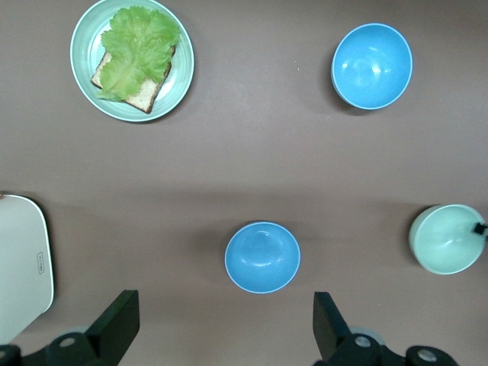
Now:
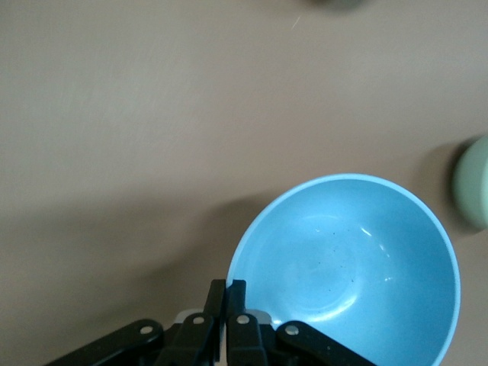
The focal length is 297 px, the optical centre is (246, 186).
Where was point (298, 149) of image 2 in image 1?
[314, 179]
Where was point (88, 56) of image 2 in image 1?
[228, 120]
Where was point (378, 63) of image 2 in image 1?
[377, 143]
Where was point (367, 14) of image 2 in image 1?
[376, 115]
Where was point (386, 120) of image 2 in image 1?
[375, 176]
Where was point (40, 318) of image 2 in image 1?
[182, 219]
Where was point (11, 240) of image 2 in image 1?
[181, 186]
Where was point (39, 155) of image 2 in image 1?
[199, 156]
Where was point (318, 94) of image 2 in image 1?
[333, 154]
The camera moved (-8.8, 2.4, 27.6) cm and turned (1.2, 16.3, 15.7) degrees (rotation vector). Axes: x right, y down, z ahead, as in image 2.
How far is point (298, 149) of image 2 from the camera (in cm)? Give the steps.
In image 1: (314, 179)
Lens distortion: small
Without the rotation = (314, 179) rotated by (-1.2, -16.3, -15.7) degrees = (226, 179)
Disparity in x = 226 - 298 = -72 px
Pixels from centre = 226 - 246 = -20 px
Depth = (focal length * move right - pixels from centre * move ahead) / disparity = (297 * (-8.8) - (-20) * 27.6) / (-72) = (-2613.6 - (-552)) / (-72) = -2061.6 / (-72) = 28.6 cm
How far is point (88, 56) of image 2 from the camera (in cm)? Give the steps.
In image 1: (228, 120)
Lens distortion: small
Without the rotation = (228, 120) rotated by (-1.2, -16.3, -15.7) degrees = (123, 142)
Disparity in y = 142 - 56 = 86 px
Pixels from centre = 142 - 186 = -44 px
Depth = (focal length * move down - pixels from centre * move ahead) / disparity = (297 * 2.4 - (-44) * 27.6) / 86 = (712.8 - (-1214.4)) / 86 = 1927.2 / 86 = 22.4 cm
